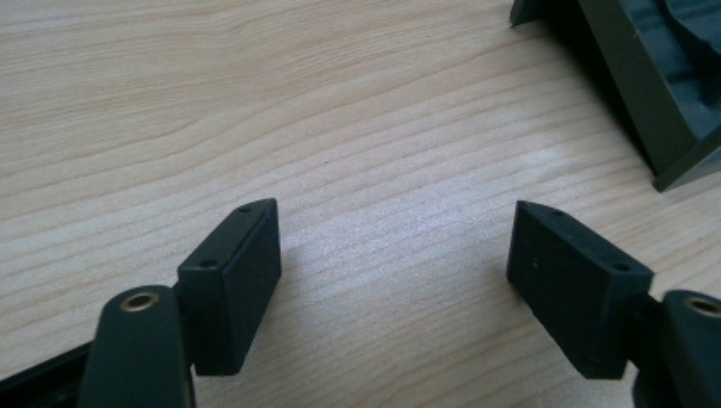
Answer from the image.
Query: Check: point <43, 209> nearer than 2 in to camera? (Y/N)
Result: N
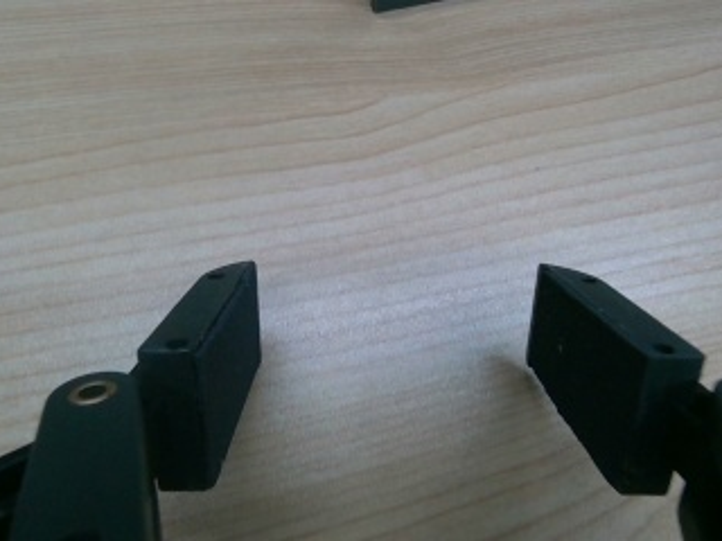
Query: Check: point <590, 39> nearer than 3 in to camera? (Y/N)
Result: N
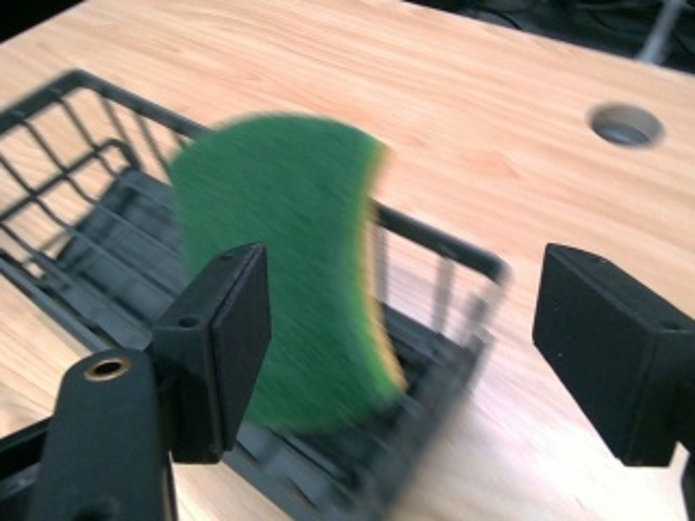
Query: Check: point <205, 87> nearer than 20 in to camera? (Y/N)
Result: Y
